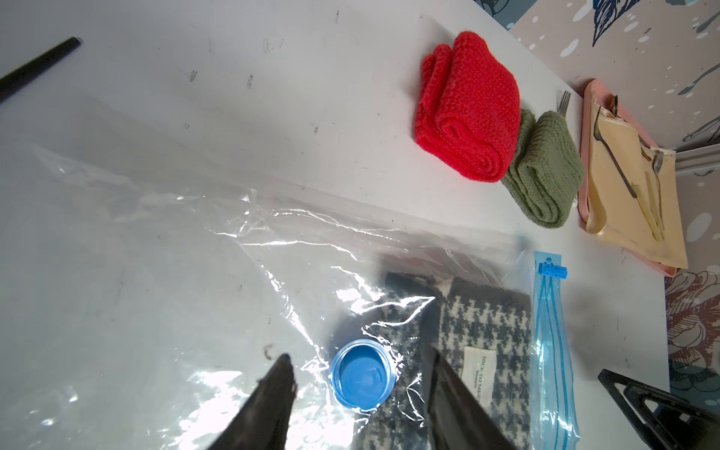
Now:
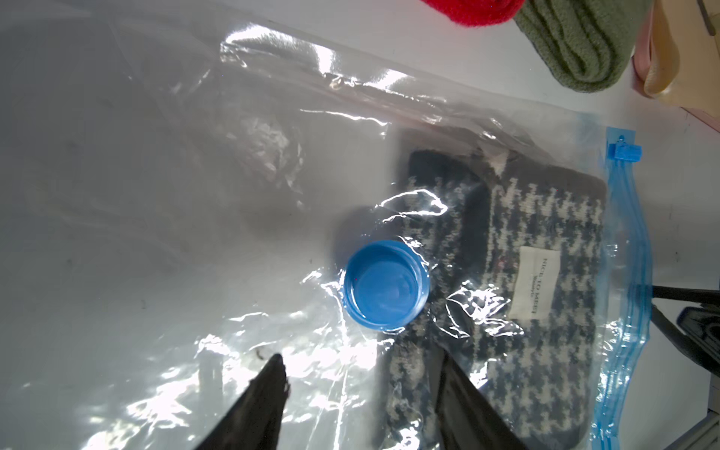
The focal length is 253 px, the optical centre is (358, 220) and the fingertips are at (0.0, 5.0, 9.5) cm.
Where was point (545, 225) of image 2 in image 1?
[482, 330]
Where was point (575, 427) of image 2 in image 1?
out of view
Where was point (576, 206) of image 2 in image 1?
[506, 316]
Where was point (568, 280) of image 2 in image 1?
[505, 374]
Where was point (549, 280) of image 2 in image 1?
[488, 374]
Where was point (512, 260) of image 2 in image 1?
[458, 357]
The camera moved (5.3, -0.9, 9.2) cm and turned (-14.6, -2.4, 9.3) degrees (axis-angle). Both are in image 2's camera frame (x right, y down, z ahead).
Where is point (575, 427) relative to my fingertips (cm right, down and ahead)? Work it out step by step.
Same point in image 1: out of view, so can't triangulate
Estimated depth ≈ 18.8 cm
Right of the camera ≈ 16.1 cm
Down from the camera ≈ 14.5 cm
From the fingertips = (right, down, depth) − fingertips = (16.1, 14.5, 18.8) − (0.0, 5.0, 9.5) = (16.1, 9.5, 9.3) cm
If I closed now, would that point be between the fingertips? no
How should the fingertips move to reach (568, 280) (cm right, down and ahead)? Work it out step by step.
Same point in image 1: (505, 374)
Lens distortion: small, but non-square pixels can throw off triangulation
Estimated depth ≈ 18.7 cm
Right of the camera ≈ 15.6 cm
Down from the camera ≈ 4.2 cm
From the fingertips = (right, down, depth) − fingertips = (15.6, 4.2, 18.7) − (0.0, 5.0, 9.5) = (15.6, -0.8, 9.2) cm
If I closed now, would that point be between the fingertips? no
